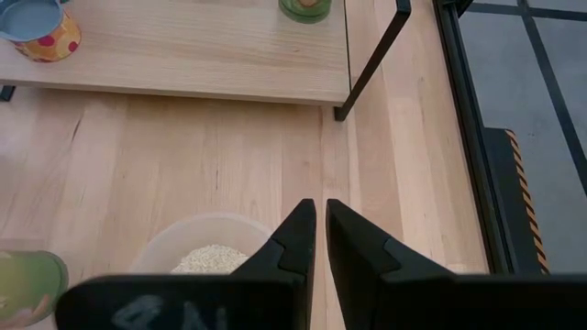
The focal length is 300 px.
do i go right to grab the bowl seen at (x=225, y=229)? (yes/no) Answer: no
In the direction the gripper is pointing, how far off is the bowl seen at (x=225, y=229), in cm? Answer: 15.7 cm
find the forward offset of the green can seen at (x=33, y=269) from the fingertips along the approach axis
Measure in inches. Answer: 4.2 in
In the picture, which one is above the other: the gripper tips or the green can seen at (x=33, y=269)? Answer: the gripper tips
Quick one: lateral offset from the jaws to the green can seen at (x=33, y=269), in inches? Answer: left by 9.3 in
